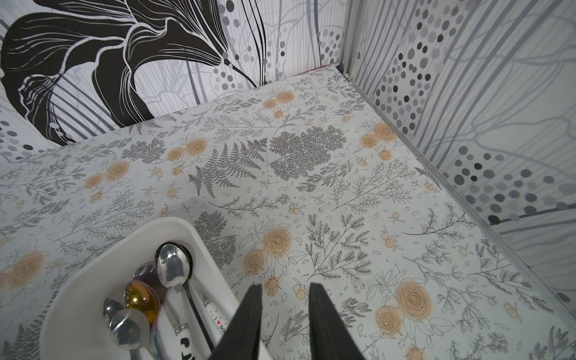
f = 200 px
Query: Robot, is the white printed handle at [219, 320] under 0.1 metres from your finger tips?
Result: no
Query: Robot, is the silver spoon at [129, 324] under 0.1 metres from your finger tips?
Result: no
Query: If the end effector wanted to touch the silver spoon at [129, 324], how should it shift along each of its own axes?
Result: left: 0.179 metres, down: 0.151 metres, forward: 0.072 metres
